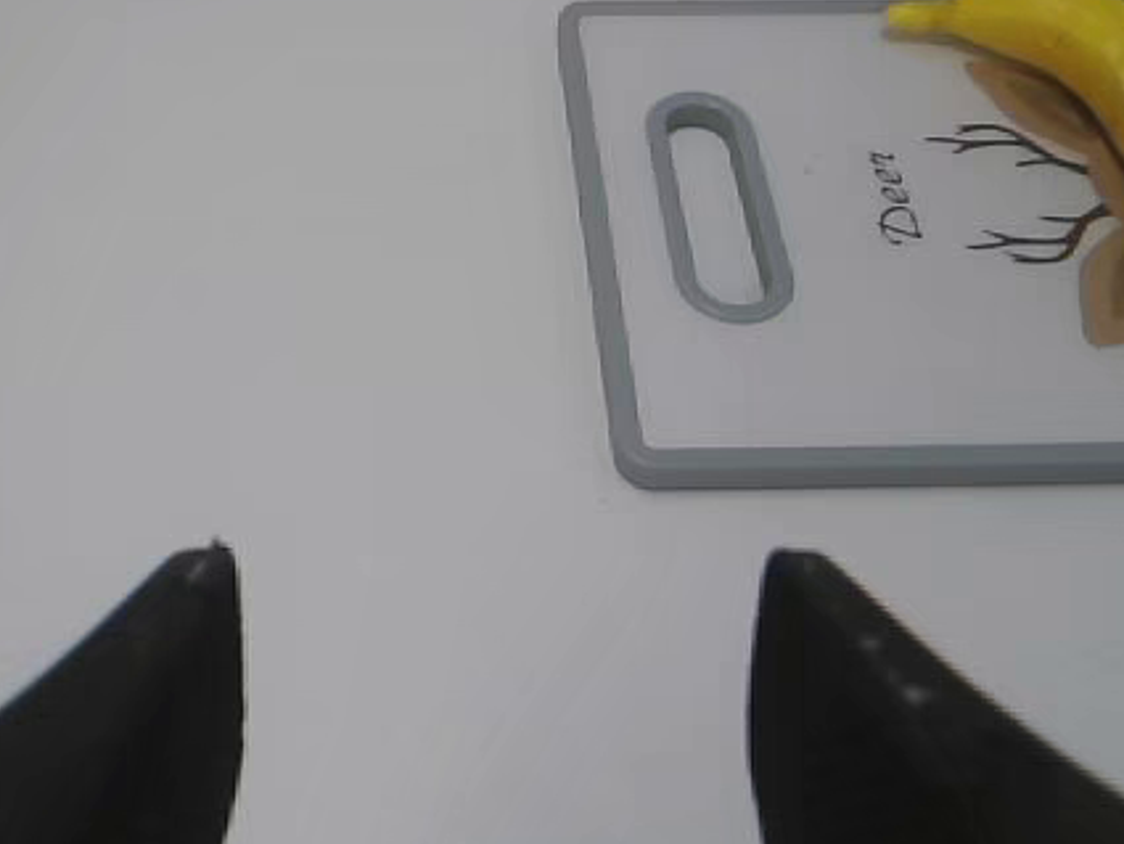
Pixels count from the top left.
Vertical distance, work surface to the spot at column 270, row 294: 0 millimeters
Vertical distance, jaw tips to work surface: 227 millimeters
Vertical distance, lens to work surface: 340 millimeters
